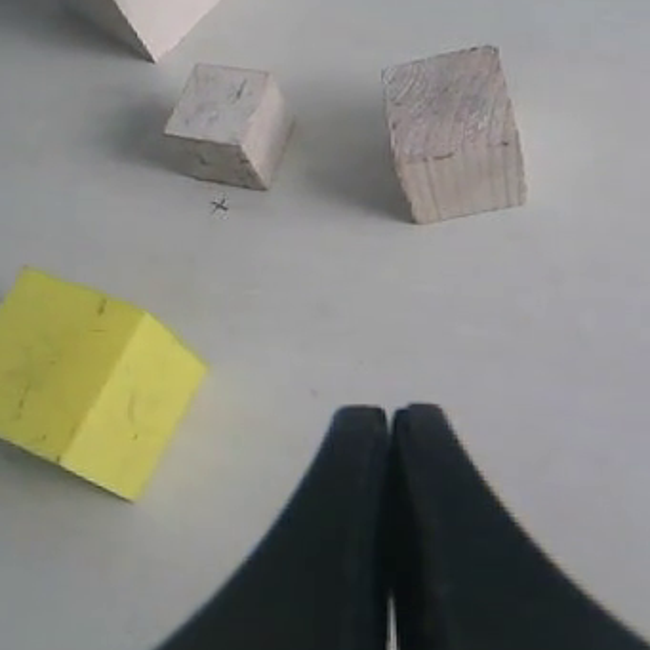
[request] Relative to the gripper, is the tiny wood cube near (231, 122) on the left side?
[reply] yes
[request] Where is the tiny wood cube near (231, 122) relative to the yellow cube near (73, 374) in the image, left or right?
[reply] right
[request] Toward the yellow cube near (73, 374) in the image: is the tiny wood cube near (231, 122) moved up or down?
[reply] down
